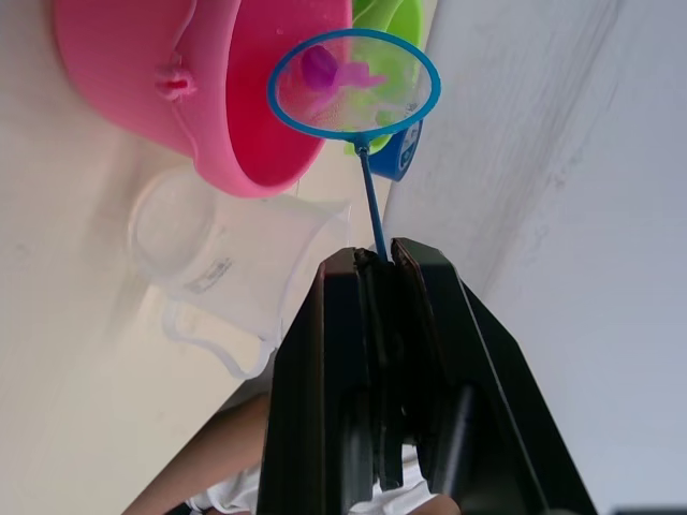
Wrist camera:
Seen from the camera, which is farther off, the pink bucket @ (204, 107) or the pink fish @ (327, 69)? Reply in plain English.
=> Of the pink bucket @ (204, 107) and the pink fish @ (327, 69), the camera is farther from the pink fish.
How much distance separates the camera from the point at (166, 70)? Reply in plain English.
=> The image puts the point at (166, 70) at a depth of 147mm.
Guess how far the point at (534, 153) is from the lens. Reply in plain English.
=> The point at (534, 153) has a depth from the camera of 730mm.
